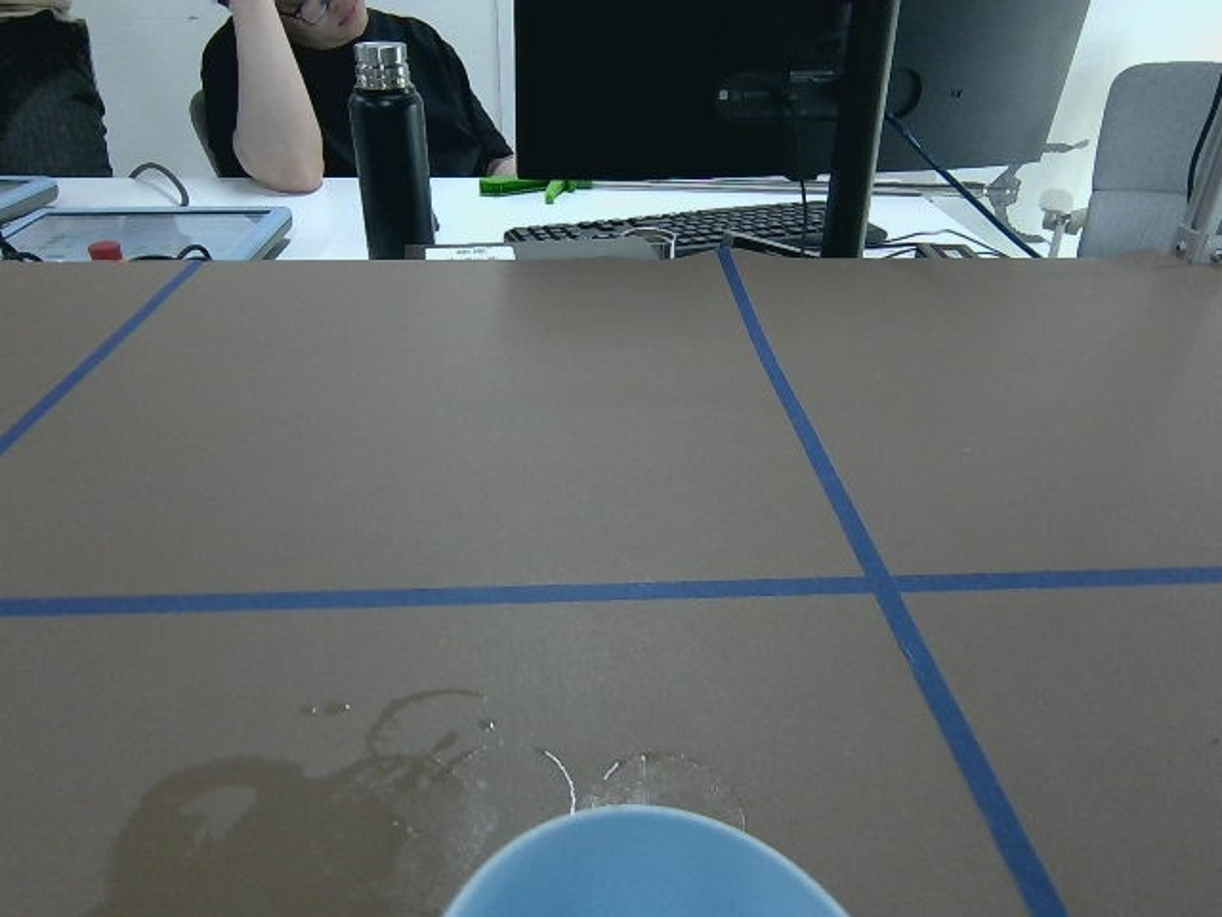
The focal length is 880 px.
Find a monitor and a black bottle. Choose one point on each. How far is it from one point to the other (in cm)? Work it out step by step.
Monitor: at (634, 86), depth ≈ 73.1 cm
Black bottle: at (384, 106), depth ≈ 83.2 cm
Offset across the image ≈ 23.5 cm
Depth offset = 83.2 − 73.1 = 10.1 cm
Distance = √(offset across the image² + depth offset²) = √(23.5² + 10.1²) = 25.6 cm
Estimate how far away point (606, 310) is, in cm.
59.4
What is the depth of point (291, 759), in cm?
27.1
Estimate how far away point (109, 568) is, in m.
0.35
